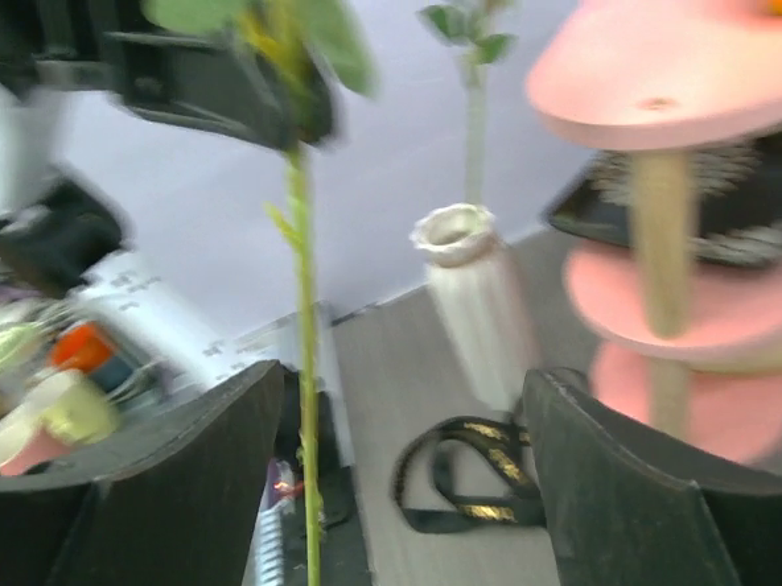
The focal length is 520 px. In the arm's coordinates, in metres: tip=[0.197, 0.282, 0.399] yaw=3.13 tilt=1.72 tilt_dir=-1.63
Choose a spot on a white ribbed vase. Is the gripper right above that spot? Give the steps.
White ribbed vase: at (470, 269)
Where the gripper would land: below the picture
Error right in the picture ≈ 0.001 m
Error up in the picture ≈ 0.276 m
Picture right, in the arm's axes = (cos(yaw), sin(yaw)) = (cos(3.13), sin(3.13)) = (-1.000, 0.012)
Picture up, in the arm's axes = (-sin(yaw), cos(yaw)) = (-0.012, -1.000)
Move = error right · picture right + error up · picture up = 0.001 · (-1.000, 0.012) + 0.276 · (-0.012, -1.000) = (-0.004, -0.276) m
New position = tip + move = (0.197, 0.282) + (-0.004, -0.276) = (0.193, 0.006) m
Distance to move = √((-0.004)² + (-0.276)²) = 0.276 m
Lined up (within 0.02 m)? 0.276 ≥ 0.02, so no
